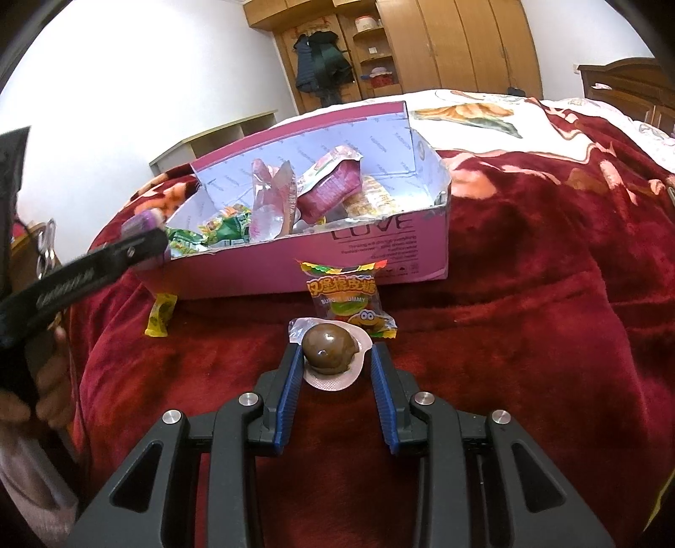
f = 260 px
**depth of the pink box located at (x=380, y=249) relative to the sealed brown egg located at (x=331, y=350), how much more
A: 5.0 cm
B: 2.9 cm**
B

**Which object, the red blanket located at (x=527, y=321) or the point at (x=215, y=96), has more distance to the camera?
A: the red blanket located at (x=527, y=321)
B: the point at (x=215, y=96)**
B

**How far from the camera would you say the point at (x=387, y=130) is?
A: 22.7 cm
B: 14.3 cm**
A

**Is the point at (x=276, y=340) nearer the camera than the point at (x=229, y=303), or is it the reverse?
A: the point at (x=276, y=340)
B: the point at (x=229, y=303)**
A

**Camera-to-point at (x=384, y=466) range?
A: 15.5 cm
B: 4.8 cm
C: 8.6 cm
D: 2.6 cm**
C

